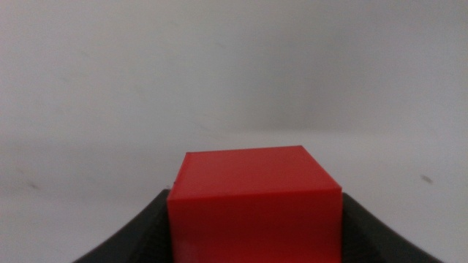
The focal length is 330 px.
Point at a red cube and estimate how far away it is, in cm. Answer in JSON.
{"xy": [256, 204], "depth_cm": 10.1}
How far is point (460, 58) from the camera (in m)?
0.203
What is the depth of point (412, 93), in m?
0.204
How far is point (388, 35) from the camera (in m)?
0.201
